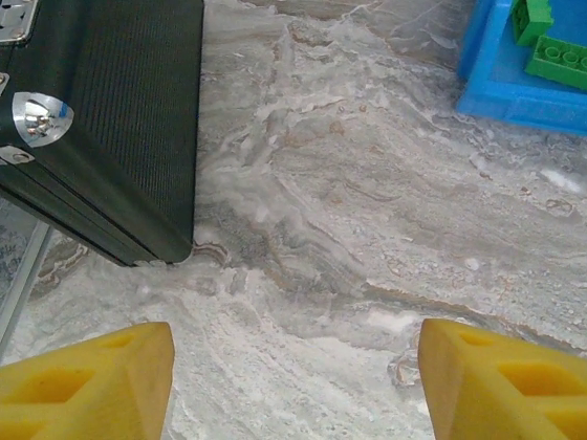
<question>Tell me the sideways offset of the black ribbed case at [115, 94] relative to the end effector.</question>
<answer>Taken left-right from the claw, the black ribbed case at [115, 94] is located 91 mm to the left.</answer>
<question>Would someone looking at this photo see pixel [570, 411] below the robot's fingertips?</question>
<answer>Yes.</answer>
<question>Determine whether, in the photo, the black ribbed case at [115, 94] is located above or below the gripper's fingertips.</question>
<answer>The black ribbed case at [115, 94] appears above the gripper's fingertips in the photo.</answer>
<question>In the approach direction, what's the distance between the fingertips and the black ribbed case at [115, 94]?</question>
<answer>Only counting the approach direction, the black ribbed case at [115, 94] is forward of the fingertip plane by 140 mm.</answer>
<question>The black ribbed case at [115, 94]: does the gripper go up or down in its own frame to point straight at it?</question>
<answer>In gripper coordinates, the vertical direction toward the black ribbed case at [115, 94] is up.</answer>
